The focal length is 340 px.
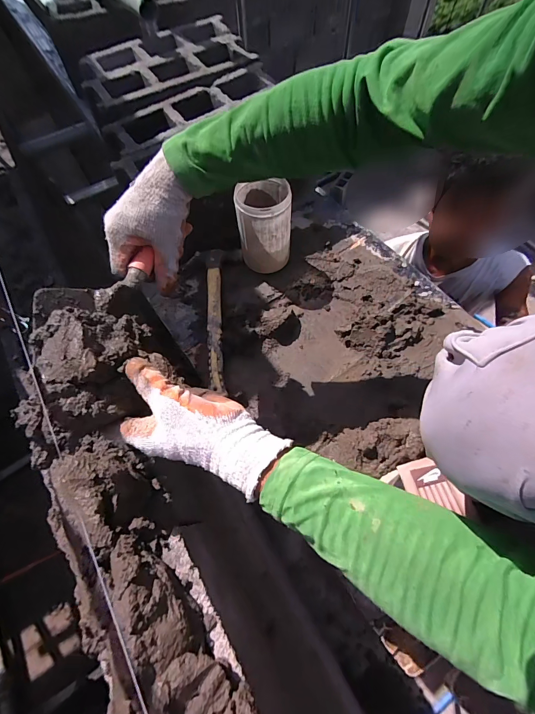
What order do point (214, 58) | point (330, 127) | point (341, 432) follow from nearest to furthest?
point (330, 127) < point (341, 432) < point (214, 58)

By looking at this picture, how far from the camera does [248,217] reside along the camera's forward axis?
590 millimetres

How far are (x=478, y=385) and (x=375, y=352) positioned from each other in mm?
451

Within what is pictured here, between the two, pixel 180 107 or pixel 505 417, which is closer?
pixel 505 417

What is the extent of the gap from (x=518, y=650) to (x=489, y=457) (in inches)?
4.81

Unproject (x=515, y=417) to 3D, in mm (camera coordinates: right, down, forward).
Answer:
(123, 29, 170)

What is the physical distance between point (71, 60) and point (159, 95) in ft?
1.60

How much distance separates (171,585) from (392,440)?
362 mm

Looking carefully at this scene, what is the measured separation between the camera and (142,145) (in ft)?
2.10

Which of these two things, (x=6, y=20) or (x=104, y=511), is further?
(x=6, y=20)

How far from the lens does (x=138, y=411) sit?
36.2 cm

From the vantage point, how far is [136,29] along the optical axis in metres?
0.86

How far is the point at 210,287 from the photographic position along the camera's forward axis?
692mm

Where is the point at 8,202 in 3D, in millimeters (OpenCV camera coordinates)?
(-522, -315, 669)

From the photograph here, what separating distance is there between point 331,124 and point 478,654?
41.9cm

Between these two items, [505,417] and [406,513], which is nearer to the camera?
[505,417]

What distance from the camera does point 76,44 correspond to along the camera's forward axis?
2.885 ft

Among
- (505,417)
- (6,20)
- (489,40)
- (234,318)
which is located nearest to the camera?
(505,417)

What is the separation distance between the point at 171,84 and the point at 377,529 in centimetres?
90.5

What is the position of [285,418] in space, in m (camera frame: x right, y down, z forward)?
(0.031, 0.104, 0.599)

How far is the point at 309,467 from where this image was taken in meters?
0.30

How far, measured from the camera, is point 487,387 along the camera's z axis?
0.603ft

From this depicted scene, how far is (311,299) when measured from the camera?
0.70 meters
